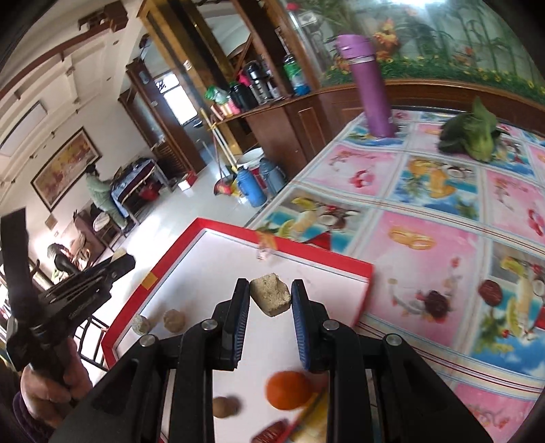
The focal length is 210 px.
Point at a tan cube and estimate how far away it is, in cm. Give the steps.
Position in the image: (270, 294)
Endpoints: (261, 276), (281, 313)
Apparent size = √((281 − 261)² + (313 − 276)²) = 42 px
True size ≈ 2.5 cm
Depth = focal length × true size / apparent size = 210 × 2.5 / 42 = 12.5 cm
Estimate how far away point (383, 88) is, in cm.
29.1
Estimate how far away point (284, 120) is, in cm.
128.7
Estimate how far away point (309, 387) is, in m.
0.113
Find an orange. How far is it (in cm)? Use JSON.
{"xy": [288, 390], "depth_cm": 11.1}
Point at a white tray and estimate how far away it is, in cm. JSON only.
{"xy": [218, 269], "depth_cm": 26.1}
